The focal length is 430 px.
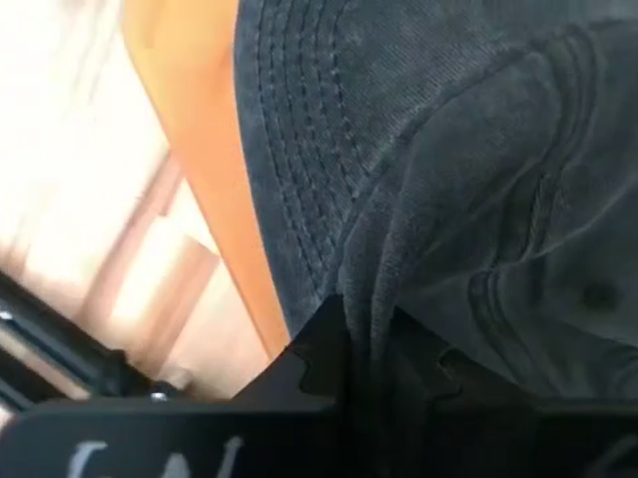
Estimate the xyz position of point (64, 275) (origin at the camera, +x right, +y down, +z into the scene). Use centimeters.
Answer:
(-16.8, 2.4, 28.2)

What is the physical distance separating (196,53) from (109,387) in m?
0.209

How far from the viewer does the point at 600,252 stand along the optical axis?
163mm

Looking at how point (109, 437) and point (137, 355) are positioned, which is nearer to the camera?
point (109, 437)

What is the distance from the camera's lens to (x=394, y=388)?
0.251ft

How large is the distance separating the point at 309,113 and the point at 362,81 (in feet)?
0.058

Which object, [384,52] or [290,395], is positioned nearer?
[290,395]

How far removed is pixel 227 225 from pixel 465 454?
21.4 centimetres

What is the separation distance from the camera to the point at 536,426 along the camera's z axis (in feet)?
0.116

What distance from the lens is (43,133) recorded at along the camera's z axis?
263 millimetres

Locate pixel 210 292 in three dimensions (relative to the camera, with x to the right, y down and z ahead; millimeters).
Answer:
(-66, 33, 260)

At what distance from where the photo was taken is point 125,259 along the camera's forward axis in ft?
0.881

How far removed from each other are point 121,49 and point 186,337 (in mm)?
174

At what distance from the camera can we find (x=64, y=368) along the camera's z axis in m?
0.279

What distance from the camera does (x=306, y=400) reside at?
0.059 m

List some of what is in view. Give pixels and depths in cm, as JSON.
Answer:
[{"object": "bin wall", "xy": [202, 146], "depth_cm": 24.3}]

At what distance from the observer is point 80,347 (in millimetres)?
280

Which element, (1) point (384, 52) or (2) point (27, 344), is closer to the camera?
(1) point (384, 52)
